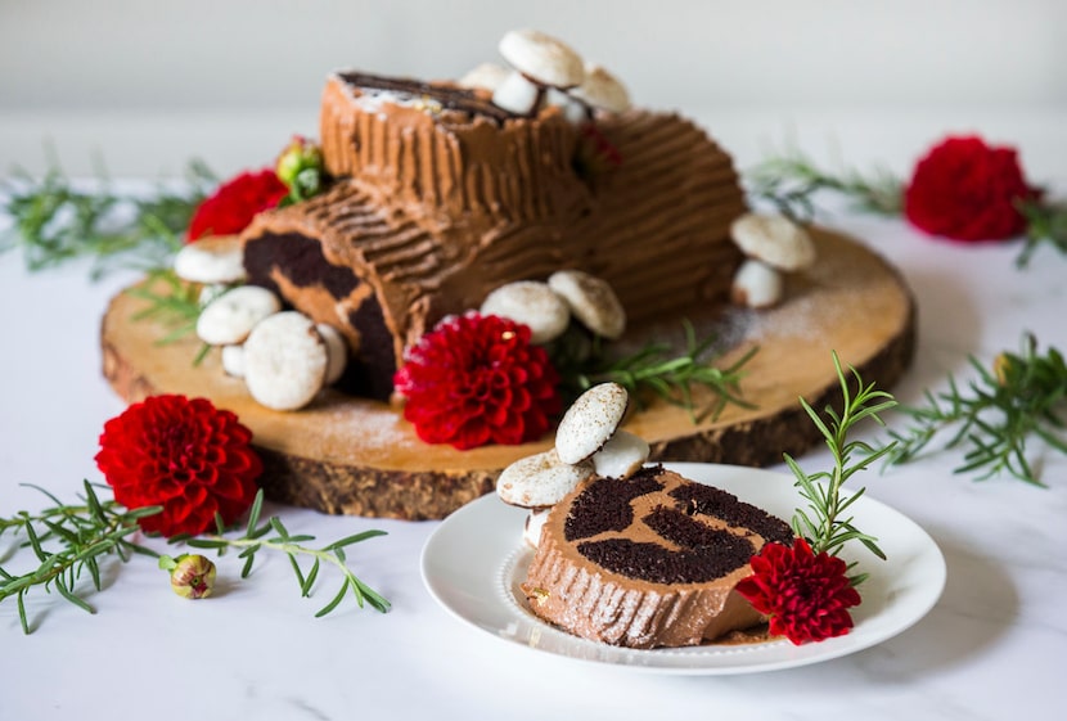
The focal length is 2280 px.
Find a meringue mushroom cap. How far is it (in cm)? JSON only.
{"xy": [540, 480], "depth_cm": 85.1}
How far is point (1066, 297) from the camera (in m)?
1.175
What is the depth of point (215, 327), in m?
0.991
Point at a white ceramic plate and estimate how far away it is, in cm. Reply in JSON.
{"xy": [503, 559], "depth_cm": 84.6}
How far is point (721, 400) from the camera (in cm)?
97.3
